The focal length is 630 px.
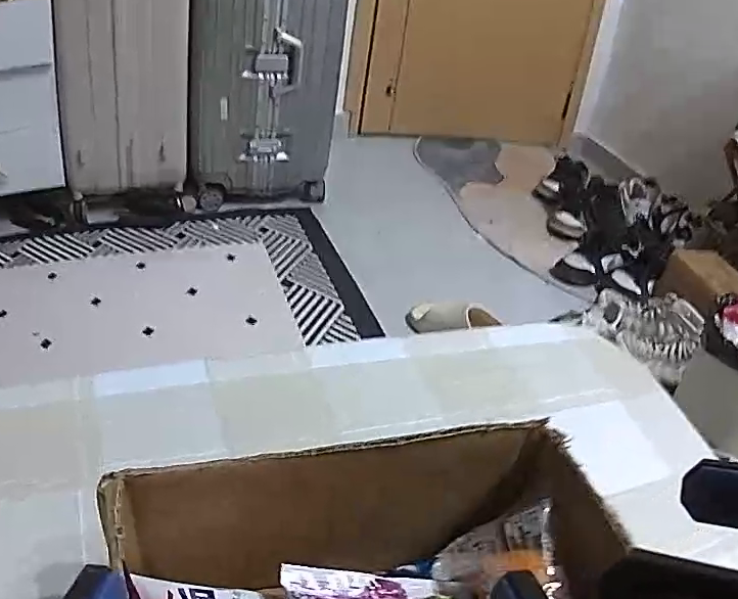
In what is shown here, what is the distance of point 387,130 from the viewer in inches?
91.21

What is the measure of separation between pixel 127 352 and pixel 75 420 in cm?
86.7

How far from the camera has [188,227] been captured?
1620 millimetres

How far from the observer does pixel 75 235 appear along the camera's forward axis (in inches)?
60.59

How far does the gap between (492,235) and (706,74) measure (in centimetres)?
124.3

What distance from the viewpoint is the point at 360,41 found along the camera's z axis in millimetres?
2074

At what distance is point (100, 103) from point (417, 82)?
118.7 cm

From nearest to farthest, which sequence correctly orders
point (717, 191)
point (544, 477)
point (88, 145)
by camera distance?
point (544, 477) → point (88, 145) → point (717, 191)

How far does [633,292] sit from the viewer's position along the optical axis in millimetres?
1689

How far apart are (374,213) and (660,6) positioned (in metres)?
1.642

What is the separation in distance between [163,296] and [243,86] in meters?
0.580

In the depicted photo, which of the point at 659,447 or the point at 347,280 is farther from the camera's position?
the point at 347,280

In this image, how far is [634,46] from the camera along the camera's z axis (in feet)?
7.975

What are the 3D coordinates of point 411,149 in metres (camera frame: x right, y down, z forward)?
(0.160, -0.558, 2.289)

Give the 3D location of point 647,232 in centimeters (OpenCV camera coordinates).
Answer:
(91.2, -25.0, 192.6)

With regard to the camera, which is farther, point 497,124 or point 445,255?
point 497,124

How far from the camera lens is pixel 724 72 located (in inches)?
79.15

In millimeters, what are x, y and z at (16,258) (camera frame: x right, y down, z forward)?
(-887, -139, 1429)

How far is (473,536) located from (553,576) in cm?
5.1

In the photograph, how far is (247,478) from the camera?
25.3cm

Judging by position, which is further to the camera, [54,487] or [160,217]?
[160,217]

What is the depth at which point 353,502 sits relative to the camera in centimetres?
27.6

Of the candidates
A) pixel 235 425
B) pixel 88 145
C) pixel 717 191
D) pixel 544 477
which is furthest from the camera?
pixel 717 191
